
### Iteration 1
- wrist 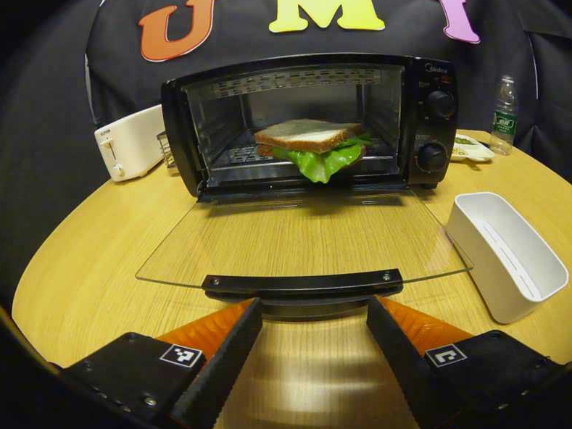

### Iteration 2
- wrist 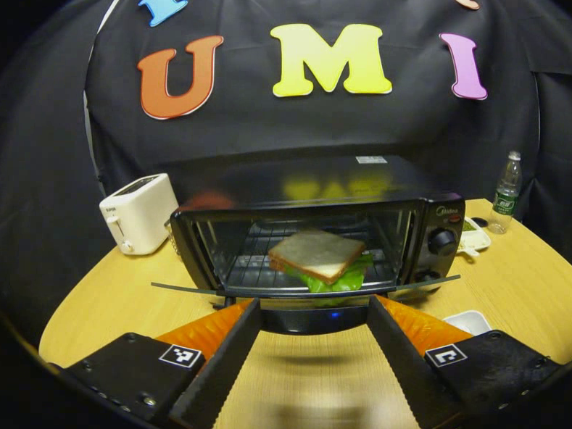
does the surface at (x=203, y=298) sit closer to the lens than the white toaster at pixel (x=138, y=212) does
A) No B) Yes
B
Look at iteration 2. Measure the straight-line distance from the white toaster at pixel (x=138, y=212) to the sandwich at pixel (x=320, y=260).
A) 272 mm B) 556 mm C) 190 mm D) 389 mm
D
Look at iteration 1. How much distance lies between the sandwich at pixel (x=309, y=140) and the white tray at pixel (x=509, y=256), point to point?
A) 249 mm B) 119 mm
A
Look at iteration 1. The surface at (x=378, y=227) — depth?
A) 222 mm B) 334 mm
A
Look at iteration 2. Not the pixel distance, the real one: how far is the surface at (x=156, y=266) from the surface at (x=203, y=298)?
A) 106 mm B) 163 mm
B
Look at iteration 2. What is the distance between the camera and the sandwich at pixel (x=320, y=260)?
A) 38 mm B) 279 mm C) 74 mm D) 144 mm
B
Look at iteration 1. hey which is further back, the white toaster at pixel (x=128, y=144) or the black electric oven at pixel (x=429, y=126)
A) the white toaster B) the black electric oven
A
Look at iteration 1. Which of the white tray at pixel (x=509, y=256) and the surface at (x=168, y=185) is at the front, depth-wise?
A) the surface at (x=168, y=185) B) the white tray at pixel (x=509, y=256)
B
